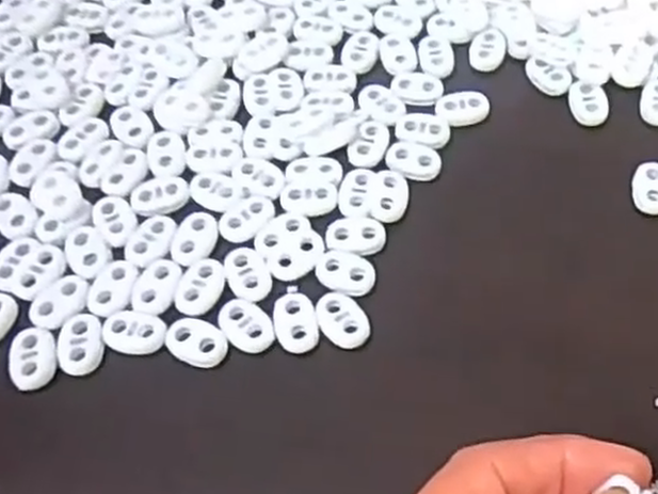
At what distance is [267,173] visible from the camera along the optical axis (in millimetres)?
331

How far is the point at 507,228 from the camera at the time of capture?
317mm

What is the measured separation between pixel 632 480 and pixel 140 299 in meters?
0.183

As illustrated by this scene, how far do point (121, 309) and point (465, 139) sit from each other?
0.149 meters

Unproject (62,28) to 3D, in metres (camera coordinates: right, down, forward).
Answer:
(-0.119, -0.098, 0.383)

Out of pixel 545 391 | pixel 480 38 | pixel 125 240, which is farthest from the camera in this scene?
pixel 480 38

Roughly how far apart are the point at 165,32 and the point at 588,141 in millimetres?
190

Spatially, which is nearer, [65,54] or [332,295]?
[332,295]

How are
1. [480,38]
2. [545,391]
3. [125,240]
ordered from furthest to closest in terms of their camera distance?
[480,38] → [125,240] → [545,391]

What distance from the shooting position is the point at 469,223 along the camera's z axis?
1.041 feet

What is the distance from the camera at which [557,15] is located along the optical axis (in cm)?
34.7

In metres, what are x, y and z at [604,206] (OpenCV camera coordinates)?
(0.109, -0.016, 0.315)

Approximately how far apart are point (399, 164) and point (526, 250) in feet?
0.200

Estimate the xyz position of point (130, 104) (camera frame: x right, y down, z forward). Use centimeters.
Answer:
(-8.3, -6.0, 35.6)

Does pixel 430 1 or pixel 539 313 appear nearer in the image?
pixel 539 313

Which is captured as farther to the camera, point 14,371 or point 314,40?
point 314,40

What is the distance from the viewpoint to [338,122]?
1.104 feet

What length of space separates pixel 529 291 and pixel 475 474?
0.392 feet

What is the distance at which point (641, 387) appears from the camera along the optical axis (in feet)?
0.916

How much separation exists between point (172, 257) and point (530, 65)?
169mm

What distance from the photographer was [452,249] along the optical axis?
31.2 cm

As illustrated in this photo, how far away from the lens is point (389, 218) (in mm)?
316

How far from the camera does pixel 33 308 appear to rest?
0.311 m
